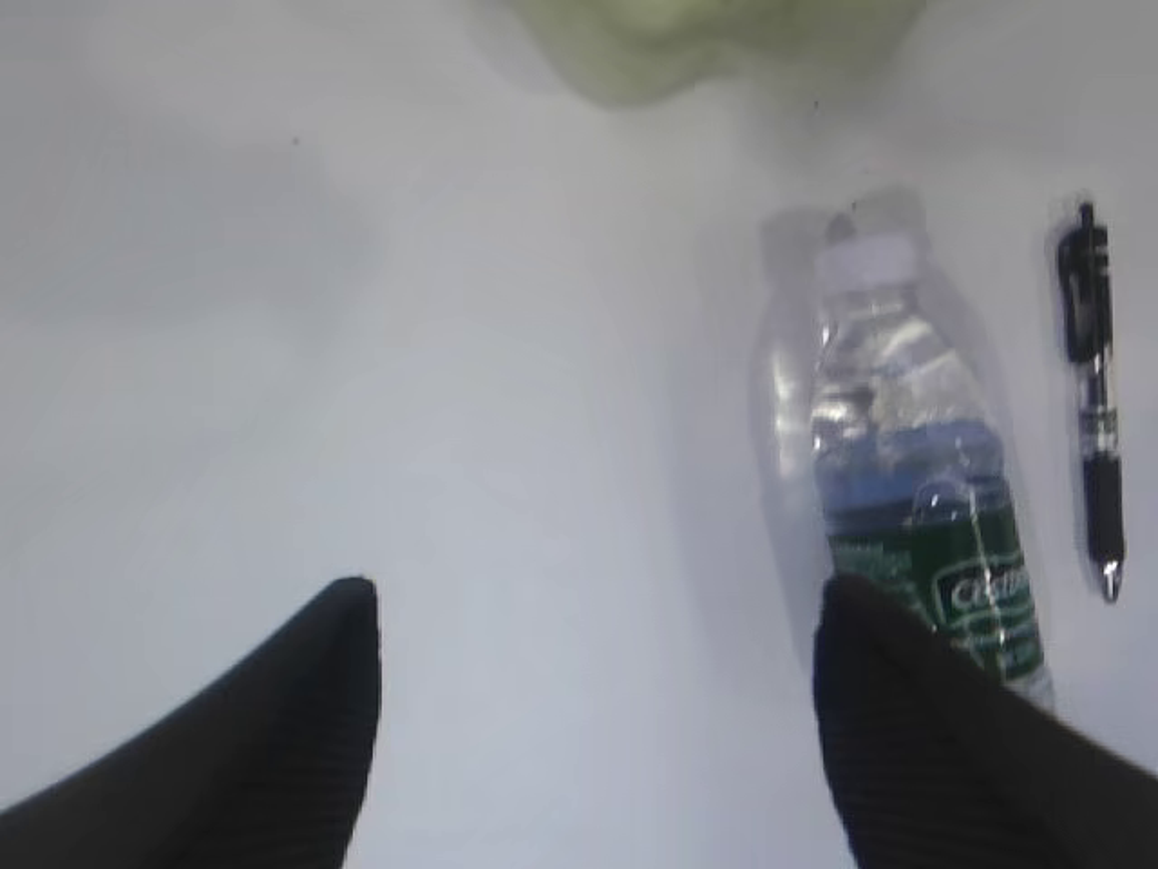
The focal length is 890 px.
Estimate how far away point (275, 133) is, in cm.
34.1
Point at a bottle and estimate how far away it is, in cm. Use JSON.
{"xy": [907, 444], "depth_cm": 28.1}
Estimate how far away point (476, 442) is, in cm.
34.0
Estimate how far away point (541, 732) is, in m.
0.343
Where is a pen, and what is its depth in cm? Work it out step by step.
Position in the image: (1082, 252)
Edge pixels: (1080, 207), (1103, 590)
Apparent size = sqrt((1103 - 1080)^2 + (590 - 207)^2) = 384 px
Real size ≈ 13.8 cm
Distance = focal length * real size / apparent size = 890 * 13.8 / 384 = 32.0 cm
